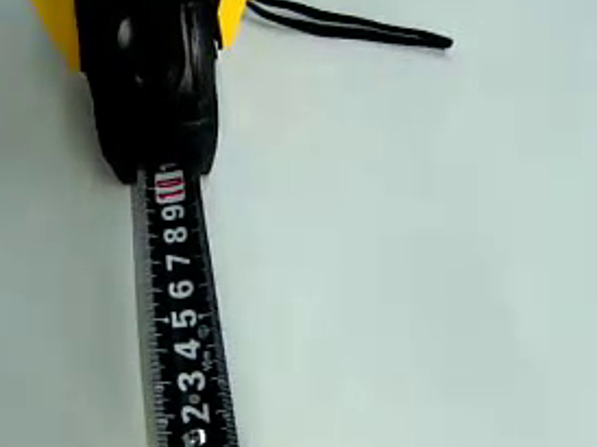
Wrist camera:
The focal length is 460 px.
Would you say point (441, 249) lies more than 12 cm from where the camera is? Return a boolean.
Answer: true
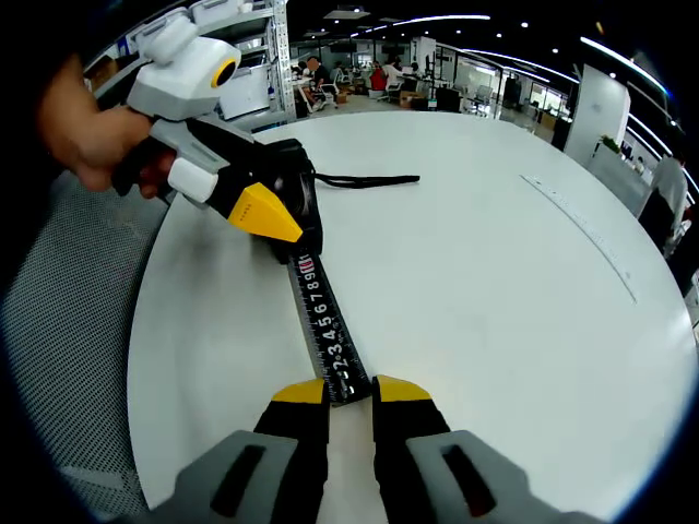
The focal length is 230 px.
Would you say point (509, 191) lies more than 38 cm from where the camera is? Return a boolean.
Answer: false
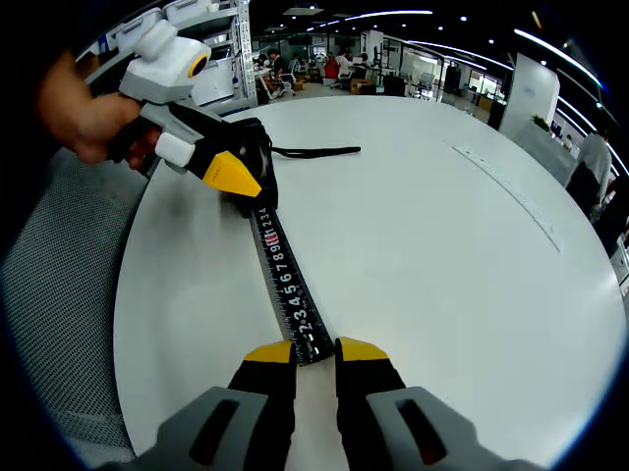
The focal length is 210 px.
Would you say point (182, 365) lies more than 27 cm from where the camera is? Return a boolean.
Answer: false
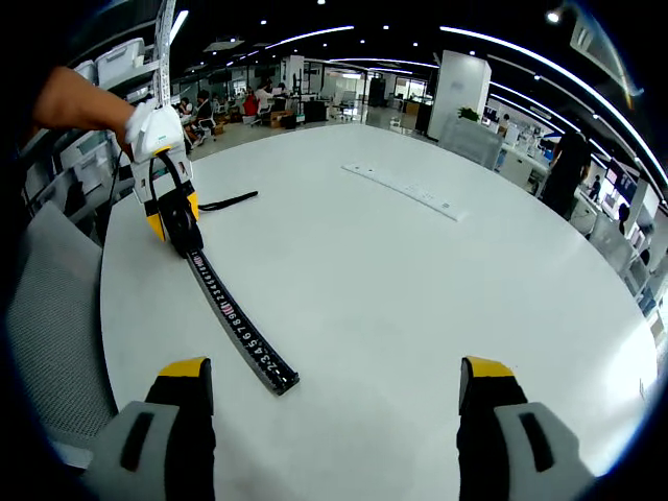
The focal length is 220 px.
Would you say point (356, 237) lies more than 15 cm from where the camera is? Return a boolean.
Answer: true
